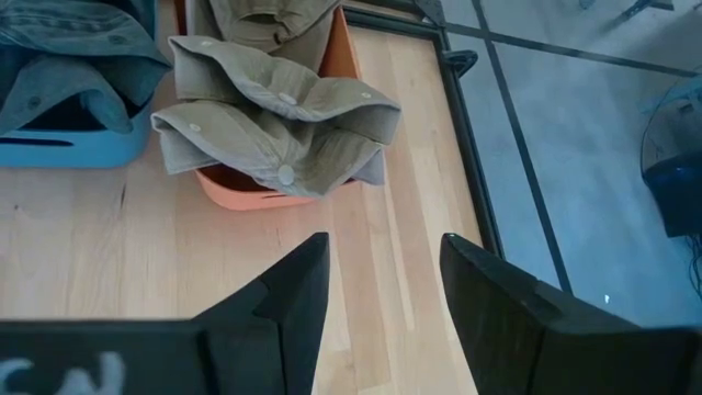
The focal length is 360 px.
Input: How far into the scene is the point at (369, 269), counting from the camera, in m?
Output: ~0.47 m.
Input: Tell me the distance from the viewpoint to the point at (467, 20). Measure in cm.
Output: ~215 cm.
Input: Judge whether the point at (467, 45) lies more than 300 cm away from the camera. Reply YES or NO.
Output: NO.
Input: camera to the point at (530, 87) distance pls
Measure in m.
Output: ~2.18 m.
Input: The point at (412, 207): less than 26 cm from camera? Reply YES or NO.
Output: NO.
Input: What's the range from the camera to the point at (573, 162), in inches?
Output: ~83 in.
